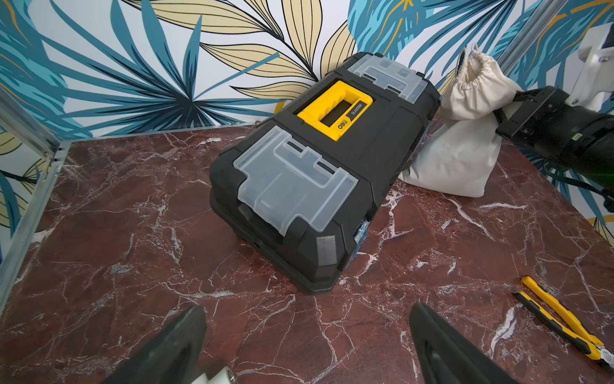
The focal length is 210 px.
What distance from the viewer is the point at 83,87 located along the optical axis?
41.9 cm

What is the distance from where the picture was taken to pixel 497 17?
1.794ft

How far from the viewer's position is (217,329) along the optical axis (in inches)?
12.51

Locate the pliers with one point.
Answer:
(578, 341)

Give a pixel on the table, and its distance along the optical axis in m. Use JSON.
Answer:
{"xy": [133, 233], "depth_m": 0.379}

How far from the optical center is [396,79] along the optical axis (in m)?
0.385

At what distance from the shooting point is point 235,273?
0.361 meters

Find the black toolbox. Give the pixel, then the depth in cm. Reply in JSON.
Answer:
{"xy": [315, 186], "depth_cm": 24.4}

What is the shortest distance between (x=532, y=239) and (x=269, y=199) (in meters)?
0.580

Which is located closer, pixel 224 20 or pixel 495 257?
pixel 224 20

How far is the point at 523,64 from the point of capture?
2.030 ft

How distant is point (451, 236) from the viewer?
17.45 inches

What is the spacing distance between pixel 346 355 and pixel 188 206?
36.2cm

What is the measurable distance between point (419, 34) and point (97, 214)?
78.1 cm

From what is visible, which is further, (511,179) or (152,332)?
(511,179)

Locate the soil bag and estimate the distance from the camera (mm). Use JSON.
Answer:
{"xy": [465, 149], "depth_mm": 387}

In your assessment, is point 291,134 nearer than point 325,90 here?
Yes

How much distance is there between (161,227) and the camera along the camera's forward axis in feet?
1.273

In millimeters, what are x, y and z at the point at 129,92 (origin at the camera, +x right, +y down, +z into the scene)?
(-369, -192, 447)

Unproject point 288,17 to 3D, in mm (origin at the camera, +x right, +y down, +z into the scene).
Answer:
(-36, -321, 423)
